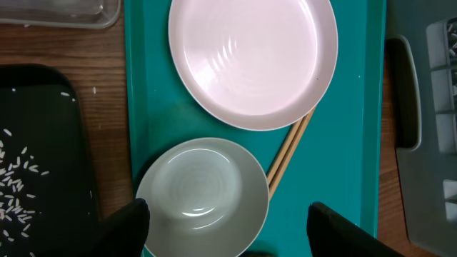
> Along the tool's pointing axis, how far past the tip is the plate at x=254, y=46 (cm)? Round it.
19 cm from the fingertips.
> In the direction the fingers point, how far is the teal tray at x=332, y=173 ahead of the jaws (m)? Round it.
0.17 m more.
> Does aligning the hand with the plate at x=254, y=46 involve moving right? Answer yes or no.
yes
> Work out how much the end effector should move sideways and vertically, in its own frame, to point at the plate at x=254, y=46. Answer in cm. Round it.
Go 3 cm to the right and 4 cm up.
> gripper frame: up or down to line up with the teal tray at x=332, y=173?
Shift down.
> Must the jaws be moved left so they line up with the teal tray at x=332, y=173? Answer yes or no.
no
